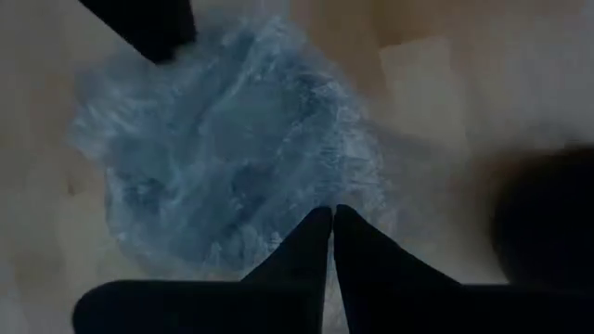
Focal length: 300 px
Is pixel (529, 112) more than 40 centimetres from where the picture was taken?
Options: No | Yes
No
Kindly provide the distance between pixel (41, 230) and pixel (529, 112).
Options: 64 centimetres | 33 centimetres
33 centimetres
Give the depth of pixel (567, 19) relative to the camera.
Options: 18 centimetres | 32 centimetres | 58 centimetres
18 centimetres
